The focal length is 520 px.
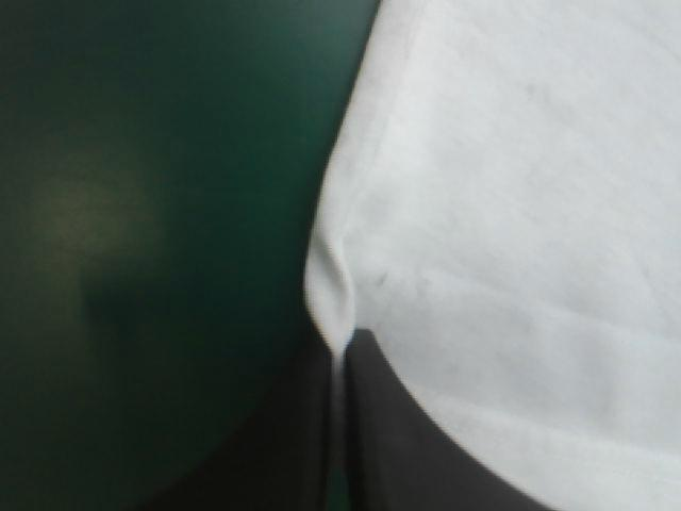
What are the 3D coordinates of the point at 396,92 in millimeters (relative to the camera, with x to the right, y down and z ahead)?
(12, -27, 103)

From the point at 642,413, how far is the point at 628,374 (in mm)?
13

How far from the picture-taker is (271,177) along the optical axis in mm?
99

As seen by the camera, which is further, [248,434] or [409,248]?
[409,248]

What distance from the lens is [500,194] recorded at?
4.58 inches

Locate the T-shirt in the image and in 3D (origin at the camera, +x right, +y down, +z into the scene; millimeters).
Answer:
(511, 213), at (39, -4, 118)

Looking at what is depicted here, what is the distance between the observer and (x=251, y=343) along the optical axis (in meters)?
0.110

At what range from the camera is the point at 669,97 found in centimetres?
11.5

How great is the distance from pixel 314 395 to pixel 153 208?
0.149ft

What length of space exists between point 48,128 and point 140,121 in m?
0.016

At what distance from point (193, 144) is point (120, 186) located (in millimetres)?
16

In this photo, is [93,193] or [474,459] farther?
[93,193]

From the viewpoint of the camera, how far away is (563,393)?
131mm

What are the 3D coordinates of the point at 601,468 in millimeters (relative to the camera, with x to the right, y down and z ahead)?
(68, 62, 137)

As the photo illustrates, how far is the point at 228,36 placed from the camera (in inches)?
3.54

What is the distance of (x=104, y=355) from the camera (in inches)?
4.23

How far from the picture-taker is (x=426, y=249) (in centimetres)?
11.5

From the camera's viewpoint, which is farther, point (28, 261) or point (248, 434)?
point (28, 261)
